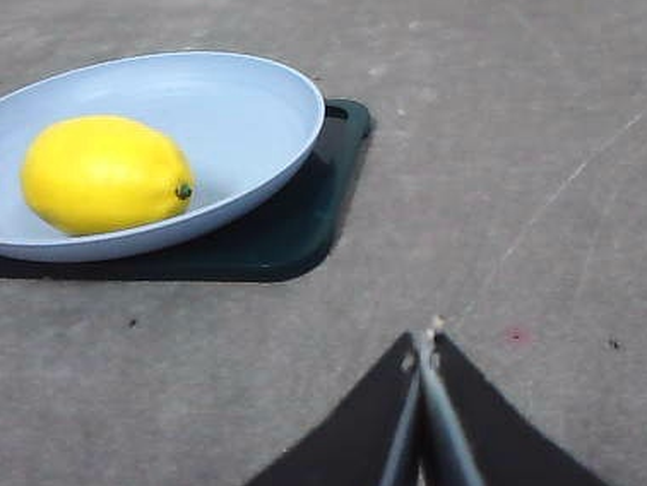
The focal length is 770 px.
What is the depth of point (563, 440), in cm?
26.1
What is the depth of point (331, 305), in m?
0.326
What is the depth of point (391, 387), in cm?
10.6
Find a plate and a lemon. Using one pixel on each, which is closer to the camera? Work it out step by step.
Plate: at (247, 120), depth ≈ 43.9 cm
Lemon: at (106, 173), depth ≈ 32.6 cm
Compare the depths: 32.6 < 43.9
Answer: lemon
